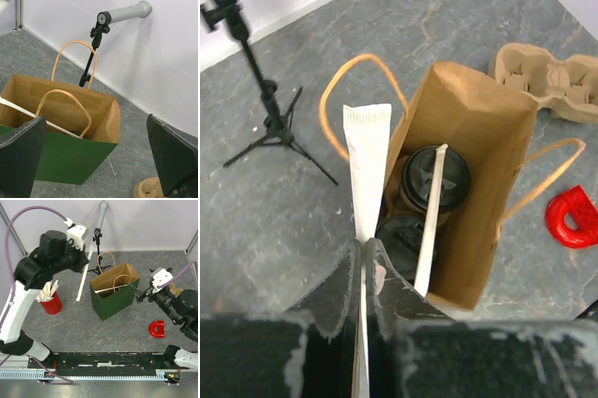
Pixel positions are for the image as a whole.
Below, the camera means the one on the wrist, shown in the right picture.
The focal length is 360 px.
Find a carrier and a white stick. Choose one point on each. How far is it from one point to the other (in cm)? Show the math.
Carrier: pixel (558, 78), depth ≈ 57.7 cm
White stick: pixel (366, 157), depth ≈ 13.3 cm
Difference across the image ≈ 35.8 cm
Depth difference = 57.7 - 13.3 = 44.4 cm
Total distance = √(difference across the image² + depth difference²) = √(35.8² + 44.4²) = 57.0 cm
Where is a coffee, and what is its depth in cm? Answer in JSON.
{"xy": [456, 175], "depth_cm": 45.5}
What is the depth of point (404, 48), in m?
0.662
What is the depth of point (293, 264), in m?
0.555
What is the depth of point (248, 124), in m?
0.610
